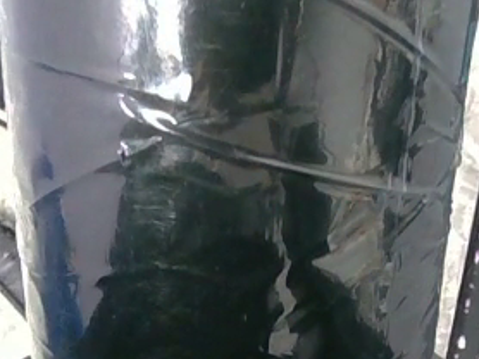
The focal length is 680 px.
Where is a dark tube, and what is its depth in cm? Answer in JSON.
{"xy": [238, 28], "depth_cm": 7.2}
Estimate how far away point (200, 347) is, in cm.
8.3
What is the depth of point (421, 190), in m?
0.089
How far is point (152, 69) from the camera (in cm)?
7.3
